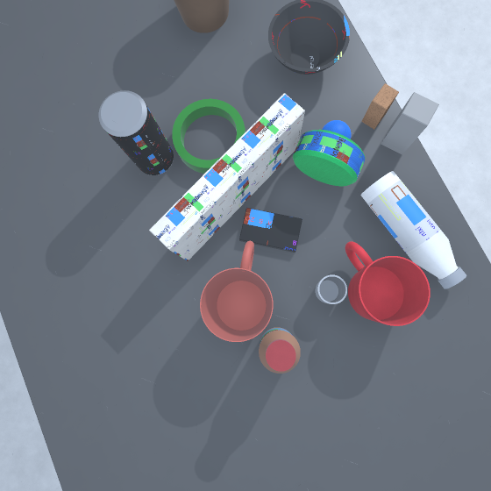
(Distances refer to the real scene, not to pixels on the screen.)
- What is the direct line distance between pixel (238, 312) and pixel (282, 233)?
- 11.7 cm.
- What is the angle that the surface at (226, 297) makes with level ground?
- 0°.
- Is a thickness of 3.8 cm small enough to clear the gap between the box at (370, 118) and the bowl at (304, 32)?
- Yes.
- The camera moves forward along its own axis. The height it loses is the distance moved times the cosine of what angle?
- 9°.
